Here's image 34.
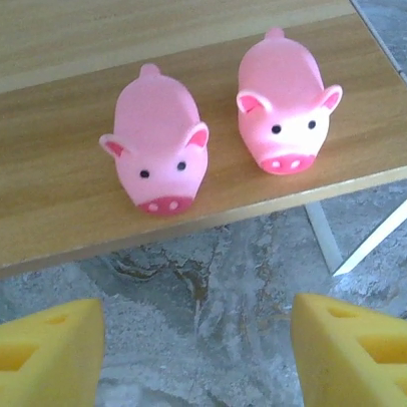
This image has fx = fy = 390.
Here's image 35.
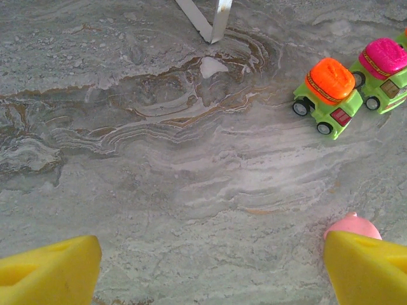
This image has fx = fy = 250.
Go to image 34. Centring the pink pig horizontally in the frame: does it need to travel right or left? Left
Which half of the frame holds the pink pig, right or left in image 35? Right
